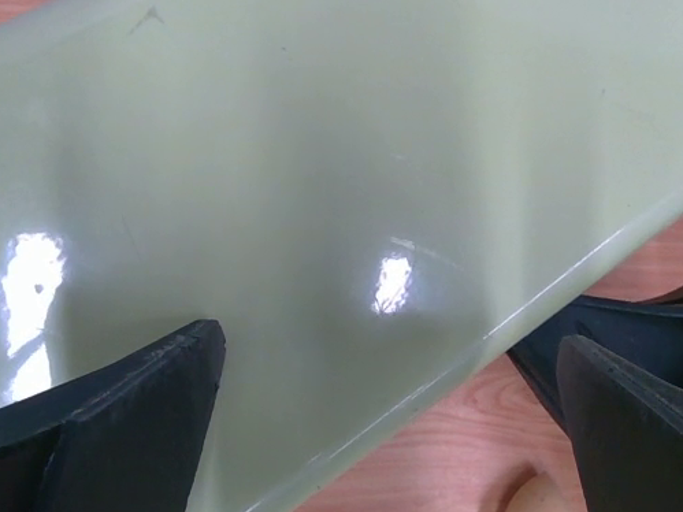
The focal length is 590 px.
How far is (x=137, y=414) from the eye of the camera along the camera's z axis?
0.106 metres

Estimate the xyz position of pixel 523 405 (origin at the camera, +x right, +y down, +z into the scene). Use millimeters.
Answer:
(112, 92, 353)

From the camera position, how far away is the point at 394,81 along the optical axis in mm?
164

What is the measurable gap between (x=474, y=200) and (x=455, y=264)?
0.064 feet

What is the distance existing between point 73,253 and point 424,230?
90mm

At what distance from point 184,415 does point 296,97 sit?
0.277ft

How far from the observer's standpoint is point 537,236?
0.173 m

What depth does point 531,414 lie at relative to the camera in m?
0.353

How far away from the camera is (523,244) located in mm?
172

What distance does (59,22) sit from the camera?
0.485 ft

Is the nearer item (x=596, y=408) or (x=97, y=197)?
(x=596, y=408)

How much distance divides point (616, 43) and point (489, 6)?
0.143ft

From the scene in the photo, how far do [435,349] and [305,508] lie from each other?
0.205 m

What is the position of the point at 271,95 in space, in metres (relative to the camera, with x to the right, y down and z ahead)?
(-0.018, -0.042, 0.157)

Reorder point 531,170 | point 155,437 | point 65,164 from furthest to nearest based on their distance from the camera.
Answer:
point 531,170 > point 65,164 > point 155,437

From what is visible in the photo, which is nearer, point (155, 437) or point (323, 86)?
point (155, 437)

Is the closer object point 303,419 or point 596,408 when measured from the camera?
point 596,408

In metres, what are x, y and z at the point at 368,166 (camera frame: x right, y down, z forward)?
(0.008, -0.024, 0.162)

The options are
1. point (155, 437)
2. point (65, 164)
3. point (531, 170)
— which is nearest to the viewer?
point (155, 437)

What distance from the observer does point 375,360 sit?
163 millimetres

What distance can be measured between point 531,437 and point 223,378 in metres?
0.258

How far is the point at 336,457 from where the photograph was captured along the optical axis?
0.161 m

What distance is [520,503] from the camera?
12.70 inches
